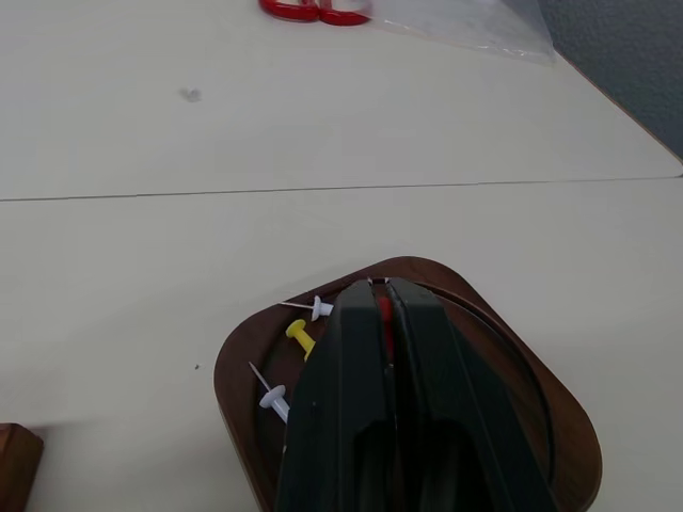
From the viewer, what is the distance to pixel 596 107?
0.325 metres

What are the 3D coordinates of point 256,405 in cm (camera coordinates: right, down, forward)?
(-2.4, 4.4, 12.6)

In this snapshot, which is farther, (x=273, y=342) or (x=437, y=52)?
(x=437, y=52)

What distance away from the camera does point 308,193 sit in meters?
0.208

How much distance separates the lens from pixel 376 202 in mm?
210

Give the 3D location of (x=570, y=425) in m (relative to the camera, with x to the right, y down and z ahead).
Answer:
(0.078, 0.055, 0.138)

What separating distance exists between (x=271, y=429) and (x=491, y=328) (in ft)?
0.281

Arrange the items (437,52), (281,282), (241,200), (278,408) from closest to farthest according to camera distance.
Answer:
1. (278,408)
2. (281,282)
3. (241,200)
4. (437,52)

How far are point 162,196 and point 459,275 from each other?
13.6 centimetres

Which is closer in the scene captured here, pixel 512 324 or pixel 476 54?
pixel 512 324

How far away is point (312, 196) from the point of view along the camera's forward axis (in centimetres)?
20.6

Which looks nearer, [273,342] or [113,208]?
[273,342]

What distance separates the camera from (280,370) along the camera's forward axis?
13.4 centimetres

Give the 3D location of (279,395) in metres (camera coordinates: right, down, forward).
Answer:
(-0.017, 0.040, 0.123)

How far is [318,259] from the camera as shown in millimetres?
180

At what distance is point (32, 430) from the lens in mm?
118

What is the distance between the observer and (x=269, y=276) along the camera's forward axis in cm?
17.0

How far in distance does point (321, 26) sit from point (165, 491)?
1.145ft

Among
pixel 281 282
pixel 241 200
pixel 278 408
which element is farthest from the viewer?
pixel 241 200

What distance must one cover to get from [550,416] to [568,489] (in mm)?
21

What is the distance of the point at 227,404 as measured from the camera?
4.92 inches

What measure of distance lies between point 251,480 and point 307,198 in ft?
0.418
